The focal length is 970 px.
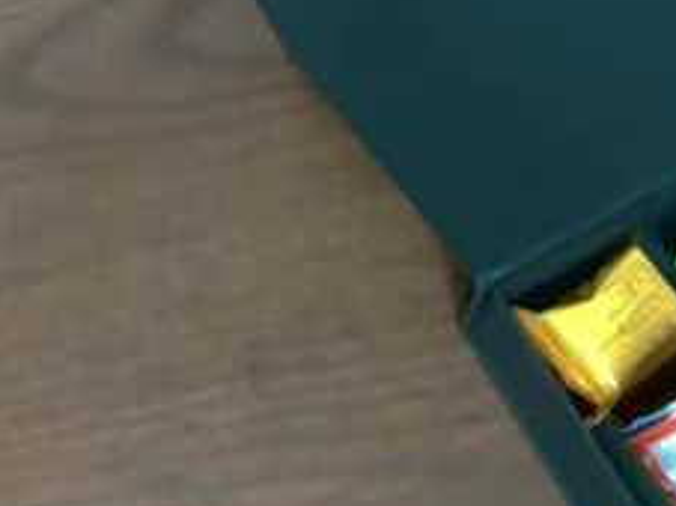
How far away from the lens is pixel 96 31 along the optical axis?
50.5 cm

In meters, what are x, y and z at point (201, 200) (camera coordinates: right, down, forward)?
(-0.070, -0.026, 0.480)

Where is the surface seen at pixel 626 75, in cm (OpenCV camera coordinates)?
(12.4, -7.7, 43.3)

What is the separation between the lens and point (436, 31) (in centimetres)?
47.1

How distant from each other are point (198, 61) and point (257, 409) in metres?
0.18

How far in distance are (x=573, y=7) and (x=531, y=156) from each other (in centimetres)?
8.9

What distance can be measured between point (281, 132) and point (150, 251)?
0.293 feet

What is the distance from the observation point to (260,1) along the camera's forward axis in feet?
1.65

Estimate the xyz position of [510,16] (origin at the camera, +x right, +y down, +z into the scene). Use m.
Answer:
(0.080, -0.113, 0.467)

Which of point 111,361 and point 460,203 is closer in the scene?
point 460,203

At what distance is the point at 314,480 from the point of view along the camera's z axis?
445mm

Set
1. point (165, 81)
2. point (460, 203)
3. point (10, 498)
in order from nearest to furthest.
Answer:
1. point (460, 203)
2. point (10, 498)
3. point (165, 81)

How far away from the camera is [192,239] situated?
18.69 inches

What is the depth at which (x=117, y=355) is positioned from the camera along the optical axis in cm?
46.0

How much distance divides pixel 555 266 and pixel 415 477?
114 millimetres

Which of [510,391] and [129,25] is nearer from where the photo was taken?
[510,391]

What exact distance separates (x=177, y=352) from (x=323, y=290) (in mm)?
76

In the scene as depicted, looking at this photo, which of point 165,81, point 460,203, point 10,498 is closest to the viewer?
point 460,203

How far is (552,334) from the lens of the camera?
43.3 centimetres

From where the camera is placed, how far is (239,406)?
0.45 meters

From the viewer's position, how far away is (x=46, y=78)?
49.8cm

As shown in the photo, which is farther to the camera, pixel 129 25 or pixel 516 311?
pixel 129 25

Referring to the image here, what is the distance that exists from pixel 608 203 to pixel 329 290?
137mm
